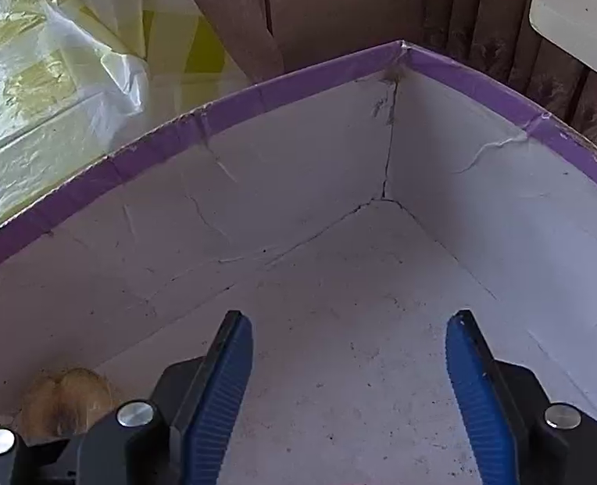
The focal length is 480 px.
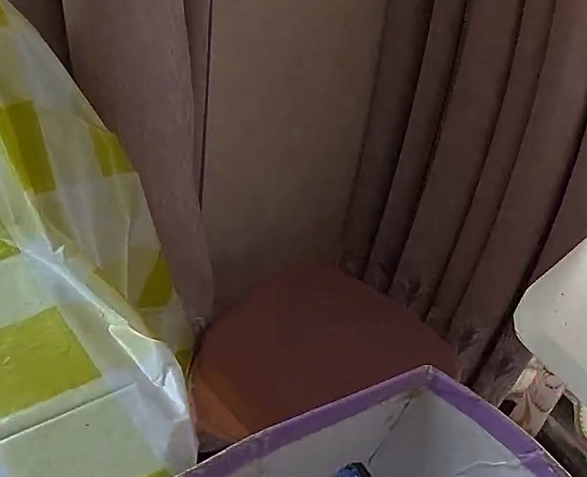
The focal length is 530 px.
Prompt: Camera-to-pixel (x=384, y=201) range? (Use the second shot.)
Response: It's about 81.5 cm away.

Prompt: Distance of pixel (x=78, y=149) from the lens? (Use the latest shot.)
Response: It's 30.4 cm away.

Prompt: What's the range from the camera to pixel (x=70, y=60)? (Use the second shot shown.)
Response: The camera is 34.3 cm from pixel (x=70, y=60).

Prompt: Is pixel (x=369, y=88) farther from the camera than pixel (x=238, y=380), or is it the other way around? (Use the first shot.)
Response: Pixel (x=369, y=88) is the more distant one.

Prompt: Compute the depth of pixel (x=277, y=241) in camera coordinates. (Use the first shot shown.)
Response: That's 27.6 cm.

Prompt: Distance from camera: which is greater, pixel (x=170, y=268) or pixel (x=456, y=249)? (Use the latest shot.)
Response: Farther: pixel (x=456, y=249)

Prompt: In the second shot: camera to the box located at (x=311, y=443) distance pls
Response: I'd say 23.5 cm.

